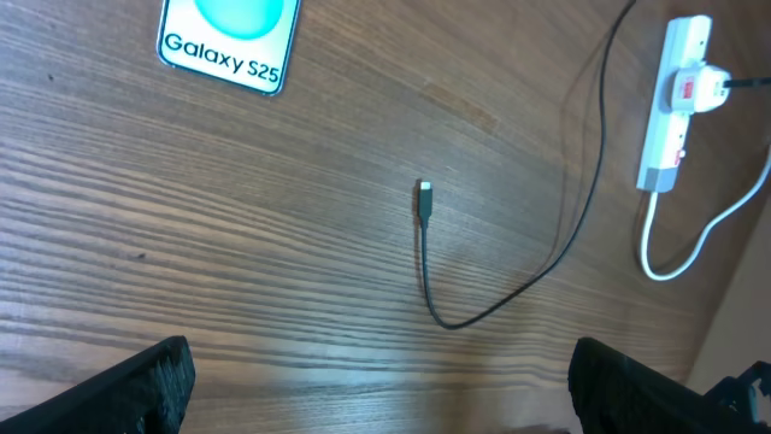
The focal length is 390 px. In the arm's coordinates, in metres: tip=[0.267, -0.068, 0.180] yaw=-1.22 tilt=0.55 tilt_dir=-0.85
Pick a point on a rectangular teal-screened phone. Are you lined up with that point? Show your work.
Rectangular teal-screened phone: pixel (223, 36)
Spot straight below the gripper: (238, 199)
Error right in the picture ~ -0.002 m
Error up in the picture ~ 0.099 m
Picture right, in the arm's axes = (cos(yaw), sin(yaw)) = (cos(-1.22), sin(-1.22)) = (0.344, -0.939)
Picture up, in the arm's axes = (-sin(yaw), cos(yaw)) = (0.939, 0.344)
Move = error right * picture right + error up * picture up = -0.002 * (0.344, -0.939) + 0.099 * (0.939, 0.344) = (0.092, 0.036) m
New position = tip + move = (0.267, -0.068) + (0.092, 0.036) = (0.359, -0.032) m
Distance to move = sqrt(0.092**2 + 0.036**2) = 0.099 m
Lined up (within 0.02 m)? 0.099 >= 0.02, so no
